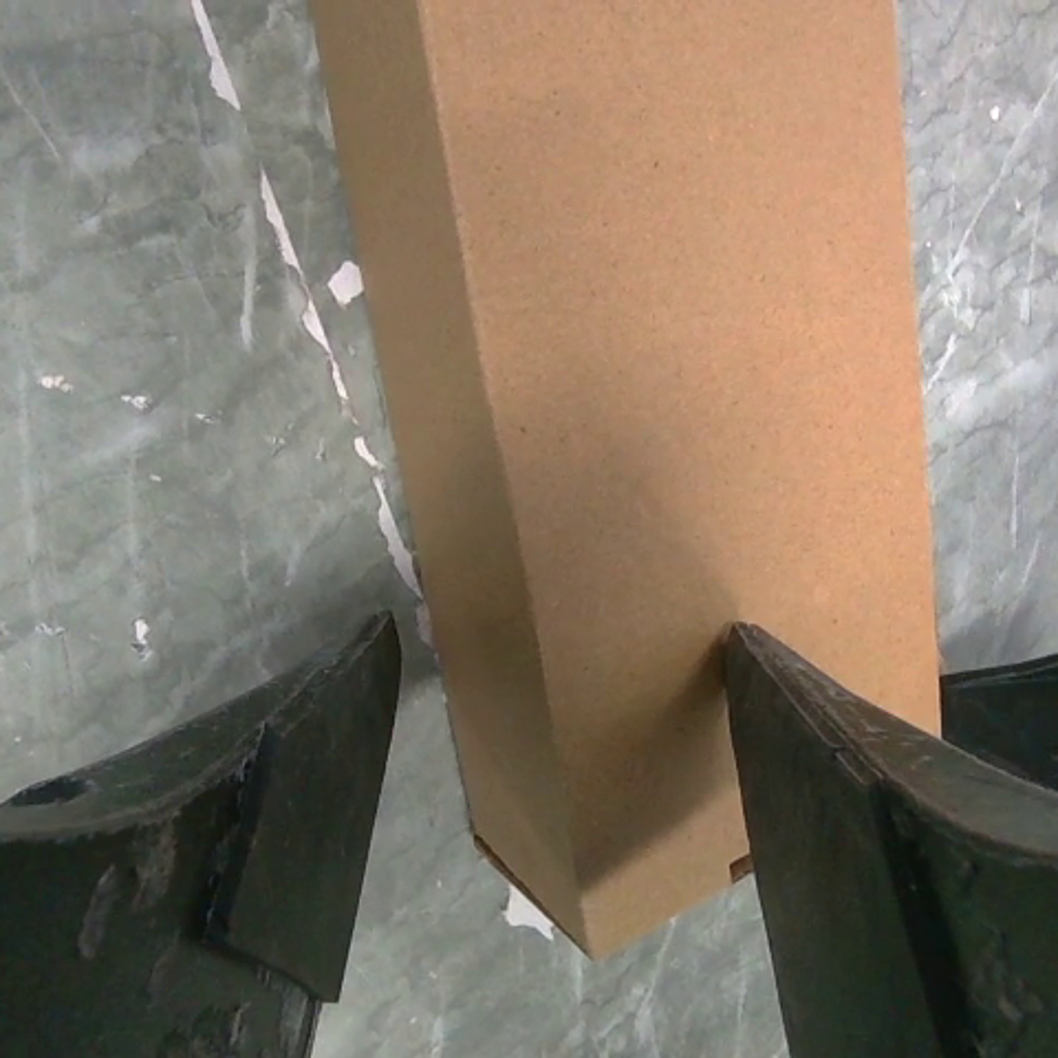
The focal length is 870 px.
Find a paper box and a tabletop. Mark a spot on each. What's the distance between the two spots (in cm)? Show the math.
Paper box: at (660, 331), depth ~ 13.3 cm
Tabletop: at (67, 355), depth ~ 13.9 cm
Difference in the image plane ~ 9.5 cm
Depth difference = 13.9 - 13.3 = 0.6 cm
Straight-line distance = sqrt(difference in the image plane**2 + depth difference**2) = sqrt(9.5**2 + 0.6**2) = 9.5 cm
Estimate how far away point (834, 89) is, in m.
0.143
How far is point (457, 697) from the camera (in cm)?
17.2
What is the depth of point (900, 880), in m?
0.074
